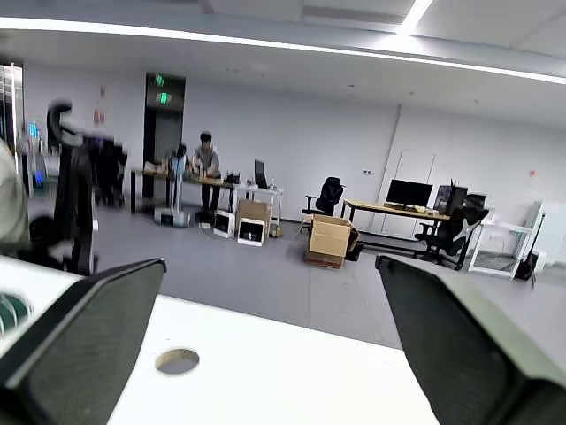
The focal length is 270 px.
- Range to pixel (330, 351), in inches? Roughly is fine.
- 14 inches.
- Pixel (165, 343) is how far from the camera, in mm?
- 335 millimetres.
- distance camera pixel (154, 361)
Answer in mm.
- 310 millimetres.
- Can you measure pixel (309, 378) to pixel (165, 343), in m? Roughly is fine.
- 0.18 metres.
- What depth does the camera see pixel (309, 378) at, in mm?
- 311 millimetres.
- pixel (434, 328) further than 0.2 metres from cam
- No.
